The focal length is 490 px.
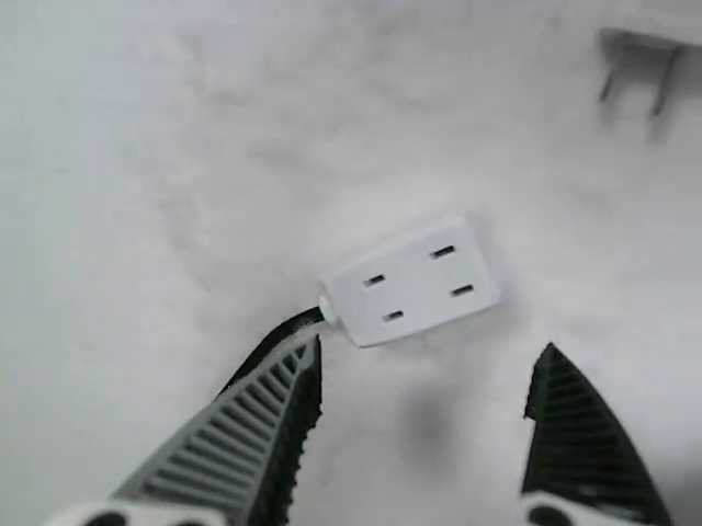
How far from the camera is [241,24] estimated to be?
154mm

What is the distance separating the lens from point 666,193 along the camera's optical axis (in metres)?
0.127

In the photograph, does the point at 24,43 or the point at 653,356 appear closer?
the point at 653,356

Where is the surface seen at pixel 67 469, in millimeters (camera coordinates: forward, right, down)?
(272, -155, 113)

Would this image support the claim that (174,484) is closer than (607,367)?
Yes

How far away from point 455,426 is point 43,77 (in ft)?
0.659

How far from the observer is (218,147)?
17.1 centimetres

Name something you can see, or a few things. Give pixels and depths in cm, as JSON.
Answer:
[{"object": "white outlet socket", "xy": [411, 283], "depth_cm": 13.9}]

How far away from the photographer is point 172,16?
16.2cm

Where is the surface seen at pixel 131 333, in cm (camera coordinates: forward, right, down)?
(21.8, -9.6, 3.1)

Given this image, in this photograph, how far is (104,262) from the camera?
0.210m

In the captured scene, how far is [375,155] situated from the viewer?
0.498 ft

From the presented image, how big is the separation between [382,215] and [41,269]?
0.544ft

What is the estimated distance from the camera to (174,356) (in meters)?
0.213

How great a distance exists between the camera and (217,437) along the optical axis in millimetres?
91

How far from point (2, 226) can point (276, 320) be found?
142 mm

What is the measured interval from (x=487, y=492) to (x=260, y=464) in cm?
12.1

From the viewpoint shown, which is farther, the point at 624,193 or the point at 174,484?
the point at 624,193
